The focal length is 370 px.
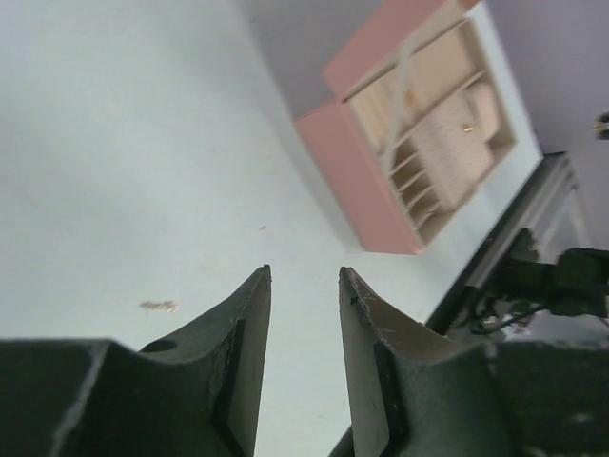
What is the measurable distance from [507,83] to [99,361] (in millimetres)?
734

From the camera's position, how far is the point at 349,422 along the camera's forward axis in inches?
16.84

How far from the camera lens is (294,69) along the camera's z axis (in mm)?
389

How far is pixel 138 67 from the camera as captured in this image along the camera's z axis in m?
0.306

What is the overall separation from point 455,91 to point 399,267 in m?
0.216

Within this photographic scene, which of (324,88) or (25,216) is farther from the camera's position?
(324,88)

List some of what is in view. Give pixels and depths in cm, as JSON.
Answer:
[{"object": "tabletop", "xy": [114, 144], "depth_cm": 29.6}]

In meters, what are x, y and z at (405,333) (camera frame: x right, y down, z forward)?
(0.022, 0.023, 0.082)

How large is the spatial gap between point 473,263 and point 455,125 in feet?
0.833

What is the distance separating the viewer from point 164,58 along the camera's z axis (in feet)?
1.043

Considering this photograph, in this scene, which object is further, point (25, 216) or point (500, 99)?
point (500, 99)

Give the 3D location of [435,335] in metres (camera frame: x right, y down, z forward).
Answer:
(0.028, 0.023, 0.081)

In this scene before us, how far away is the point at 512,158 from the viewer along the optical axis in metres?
0.624

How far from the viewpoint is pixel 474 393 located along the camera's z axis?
0.039 metres

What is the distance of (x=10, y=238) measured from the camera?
0.260 meters

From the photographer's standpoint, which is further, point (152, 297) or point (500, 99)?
point (500, 99)

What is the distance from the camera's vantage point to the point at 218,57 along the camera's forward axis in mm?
344

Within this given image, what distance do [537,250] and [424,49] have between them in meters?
0.439
